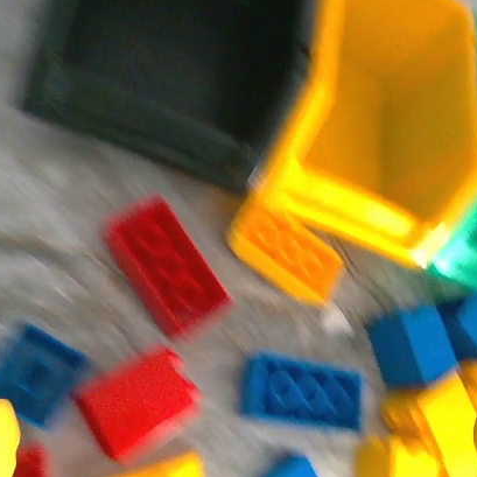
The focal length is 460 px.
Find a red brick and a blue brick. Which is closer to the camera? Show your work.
Red brick: pixel (137, 401), depth ≈ 18.6 cm
Blue brick: pixel (302, 388), depth ≈ 23.4 cm
Depths: 18.6 < 23.4
Answer: red brick
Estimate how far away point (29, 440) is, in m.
0.190
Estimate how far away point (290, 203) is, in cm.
24.9
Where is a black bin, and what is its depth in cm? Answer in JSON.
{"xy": [174, 50], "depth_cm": 28.4}
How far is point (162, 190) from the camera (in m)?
0.255
